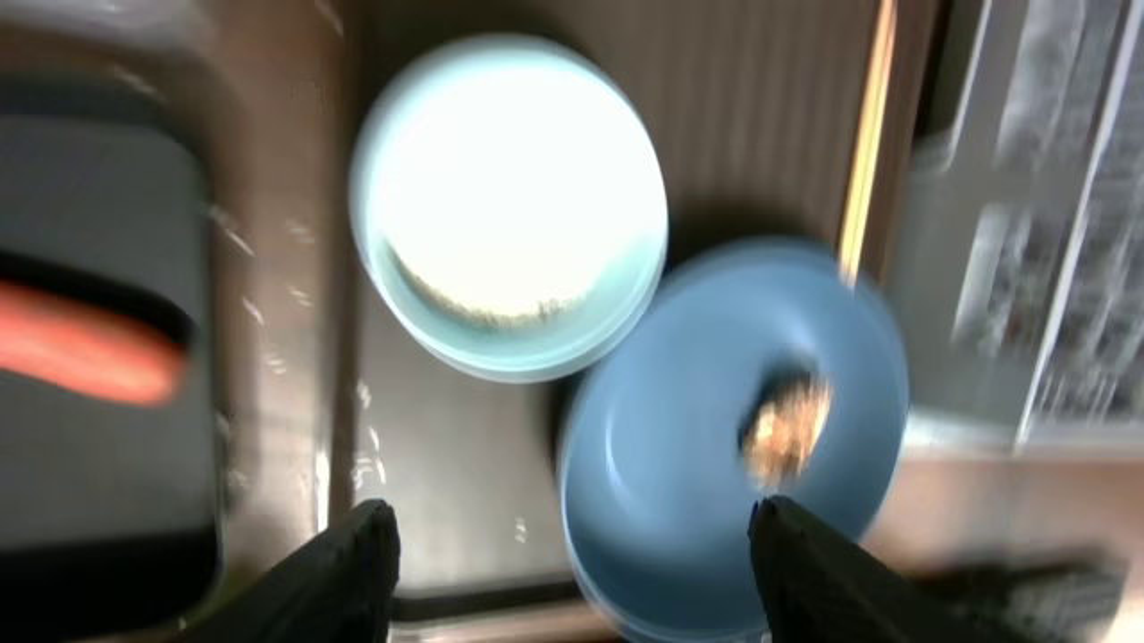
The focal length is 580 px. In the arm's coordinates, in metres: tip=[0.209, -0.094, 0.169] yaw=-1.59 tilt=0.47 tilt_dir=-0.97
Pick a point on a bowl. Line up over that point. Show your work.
Bowl: pixel (546, 150)
Spot straight below the gripper: (431, 339)
Error right in the picture ~ 0.045 m
Error up in the picture ~ 0.074 m
Picture right, in the arm's axes = (cos(yaw), sin(yaw)) = (cos(-1.59), sin(-1.59)) = (-0.019, -1.000)
Picture up, in the arm's axes = (-sin(yaw), cos(yaw)) = (1.000, -0.019)
Move = error right * picture right + error up * picture up = 0.045 * (-0.019, -1.000) + 0.074 * (1.000, -0.019) = (0.073, -0.046) m
New position = tip + move = (0.209, -0.094) + (0.073, -0.046) = (0.282, -0.140) m
Length of the move = sqrt(0.073**2 + (-0.046)**2) = 0.086 m
Lined up before moving (within 0.02 m)? 0.086 >= 0.02, so no
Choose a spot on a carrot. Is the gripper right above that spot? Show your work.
Carrot: pixel (77, 347)
Spot straight below the gripper: (431, 339)
Error right in the picture ~ -0.121 m
Error up in the picture ~ 0.002 m
Picture right, in the arm's axes = (cos(yaw), sin(yaw)) = (cos(-1.59), sin(-1.59)) = (-0.019, -1.000)
Picture up, in the arm's axes = (-sin(yaw), cos(yaw)) = (1.000, -0.019)
Move = error right * picture right + error up * picture up = -0.121 * (-0.019, -1.000) + 0.002 * (1.000, -0.019) = (0.004, 0.121) m
New position = tip + move = (0.209, -0.094) + (0.004, 0.121) = (0.213, 0.027) m
Length of the move = sqrt(0.004**2 + 0.121**2) = 0.121 m
Lined up (within 0.02 m)? 0.121 >= 0.02, so no
